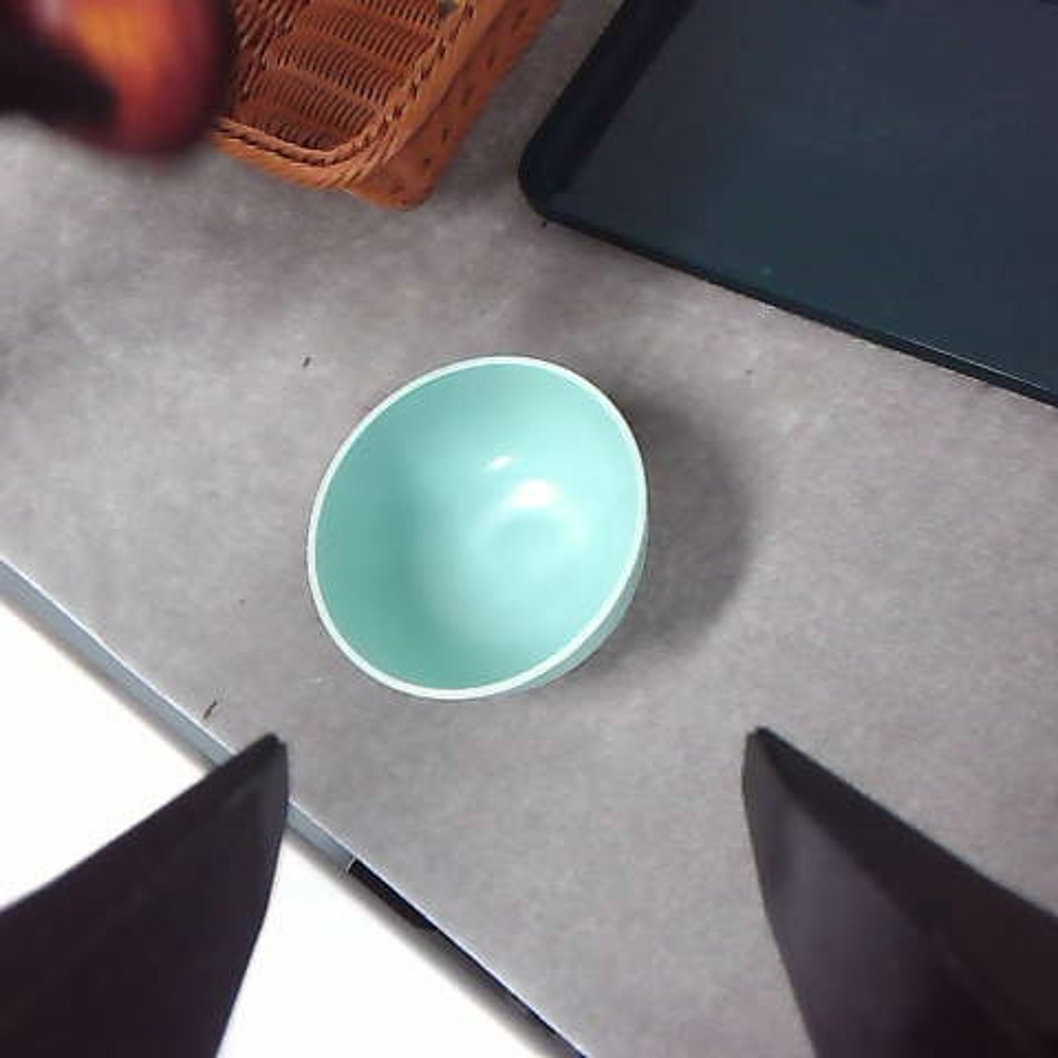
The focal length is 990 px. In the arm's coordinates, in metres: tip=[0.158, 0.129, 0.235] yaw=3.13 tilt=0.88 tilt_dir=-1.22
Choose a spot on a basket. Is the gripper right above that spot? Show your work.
Basket: pixel (358, 98)
Spot straight below the gripper: (782, 902)
Gap right in the picture ≈ -0.160 m
Gap up in the picture ≈ 0.368 m
Picture right, in the arm's axes = (cos(yaw), sin(yaw)) = (cos(3.13), sin(3.13)) = (-1.000, 0.012)
Picture up, in the arm's axes = (-sin(yaw), cos(yaw)) = (-0.012, -1.000)
Move = gap right * picture right + gap up * picture up = -0.160 * (-1.000, 0.012) + 0.368 * (-0.012, -1.000) = (0.156, -0.370) m
Goal = tip + move = (0.158, 0.129) + (0.156, -0.370) = (0.314, -0.241) m
Length of the move = sqrt(0.156^2 + (-0.370)^2) = 0.402 m
Lined up (within 0.02 m)? 0.402 >= 0.02, so no
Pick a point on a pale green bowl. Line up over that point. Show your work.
Pale green bowl: pixel (477, 534)
Spot straight below the gripper: (782, 902)
Gap right in the picture ≈ -0.099 m
Gap up in the picture ≈ 0.133 m
Picture right, in the arm's axes = (cos(yaw), sin(yaw)) = (cos(3.13), sin(3.13)) = (-1.000, 0.012)
Picture up, in the arm's axes = (-sin(yaw), cos(yaw)) = (-0.012, -1.000)
Move = gap right * picture right + gap up * picture up = -0.099 * (-1.000, 0.012) + 0.133 * (-0.012, -1.000) = (0.097, -0.134) m
Goal = tip + move = (0.158, 0.129) + (0.097, -0.134) = (0.255, -0.005) m
Length of the move = sqrt(0.097^2 + (-0.134)^2) = 0.165 m
Lined up to begin with (within 0.02 m)? 0.165 >= 0.02, so no
